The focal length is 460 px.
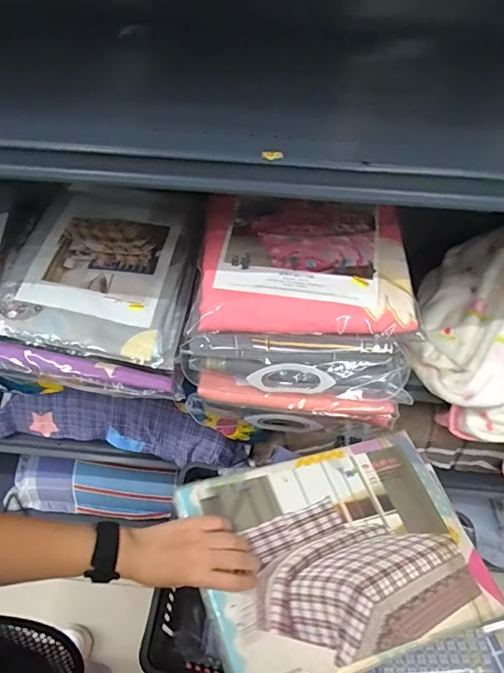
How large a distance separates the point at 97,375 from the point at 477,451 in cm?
79.8

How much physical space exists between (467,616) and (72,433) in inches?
30.77

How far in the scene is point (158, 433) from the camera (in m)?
0.908

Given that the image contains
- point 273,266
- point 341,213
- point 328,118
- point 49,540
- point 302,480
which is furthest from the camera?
point 328,118

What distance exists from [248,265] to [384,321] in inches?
7.54

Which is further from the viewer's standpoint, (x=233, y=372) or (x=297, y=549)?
(x=233, y=372)

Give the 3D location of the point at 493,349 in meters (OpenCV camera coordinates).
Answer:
(0.339, 0.028, 0.714)

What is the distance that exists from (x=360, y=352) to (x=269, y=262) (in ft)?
0.564

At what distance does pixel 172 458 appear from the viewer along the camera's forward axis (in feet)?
3.039

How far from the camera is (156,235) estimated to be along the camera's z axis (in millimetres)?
822

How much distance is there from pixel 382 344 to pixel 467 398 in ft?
0.586

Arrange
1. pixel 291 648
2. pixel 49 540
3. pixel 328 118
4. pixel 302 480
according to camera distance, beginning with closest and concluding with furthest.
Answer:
pixel 49 540 → pixel 291 648 → pixel 302 480 → pixel 328 118

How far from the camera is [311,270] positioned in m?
0.645

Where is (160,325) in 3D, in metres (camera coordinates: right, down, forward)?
(-0.142, -0.012, 0.689)

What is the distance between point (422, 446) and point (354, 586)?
57.9 centimetres

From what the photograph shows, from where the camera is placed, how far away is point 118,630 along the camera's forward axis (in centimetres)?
116.0

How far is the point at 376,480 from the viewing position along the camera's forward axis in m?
0.578

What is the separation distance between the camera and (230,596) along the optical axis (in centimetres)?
44.1

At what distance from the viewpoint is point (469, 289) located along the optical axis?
81.2 cm

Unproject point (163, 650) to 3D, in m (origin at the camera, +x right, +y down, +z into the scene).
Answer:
(-0.142, 0.511, 0.659)

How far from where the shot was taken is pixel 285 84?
1.041 m

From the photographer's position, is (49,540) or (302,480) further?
(302,480)

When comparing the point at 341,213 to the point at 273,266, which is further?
the point at 341,213
